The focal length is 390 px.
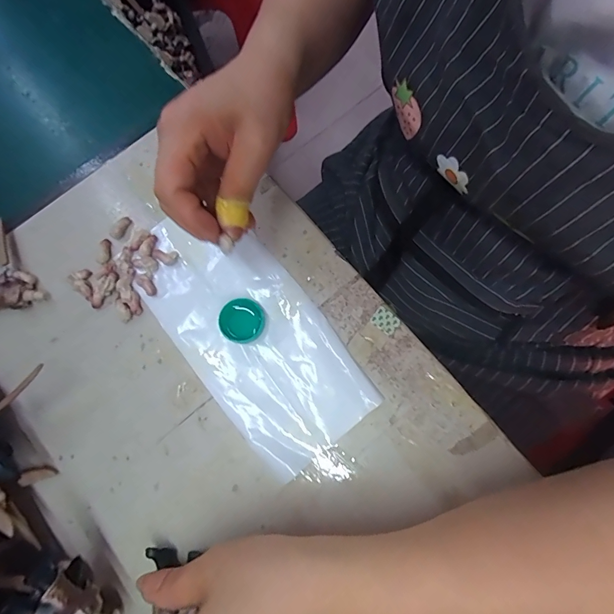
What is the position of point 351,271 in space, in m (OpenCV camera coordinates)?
(0.034, -0.027, 0.296)

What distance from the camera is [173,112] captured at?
8.23 inches

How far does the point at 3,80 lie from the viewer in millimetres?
529

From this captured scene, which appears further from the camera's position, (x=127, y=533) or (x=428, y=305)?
(x=428, y=305)

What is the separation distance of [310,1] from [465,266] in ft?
0.82

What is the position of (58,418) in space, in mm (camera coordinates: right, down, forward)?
(-183, 82, 284)

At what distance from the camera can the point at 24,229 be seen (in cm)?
31.0

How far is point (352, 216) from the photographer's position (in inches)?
17.87

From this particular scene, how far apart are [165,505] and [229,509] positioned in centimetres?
4.4

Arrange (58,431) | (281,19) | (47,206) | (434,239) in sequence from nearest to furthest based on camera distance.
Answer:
(281,19) → (58,431) → (47,206) → (434,239)

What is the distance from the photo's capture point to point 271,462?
26.9cm

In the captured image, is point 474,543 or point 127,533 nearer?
point 474,543

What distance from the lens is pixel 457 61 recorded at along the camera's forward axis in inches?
8.93

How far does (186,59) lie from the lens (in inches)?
22.99

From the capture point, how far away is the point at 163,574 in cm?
23.4

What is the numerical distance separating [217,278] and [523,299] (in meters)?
0.26

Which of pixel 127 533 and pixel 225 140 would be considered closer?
pixel 225 140

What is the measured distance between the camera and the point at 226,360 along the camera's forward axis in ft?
0.94

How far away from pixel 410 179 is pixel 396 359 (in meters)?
0.18

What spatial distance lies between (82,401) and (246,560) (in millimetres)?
169

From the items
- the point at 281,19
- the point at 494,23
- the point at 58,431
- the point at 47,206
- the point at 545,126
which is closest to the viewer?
the point at 545,126

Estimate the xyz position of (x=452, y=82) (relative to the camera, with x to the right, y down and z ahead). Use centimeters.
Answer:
(8.8, -13.6, 23.4)

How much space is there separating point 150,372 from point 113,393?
0.03 meters
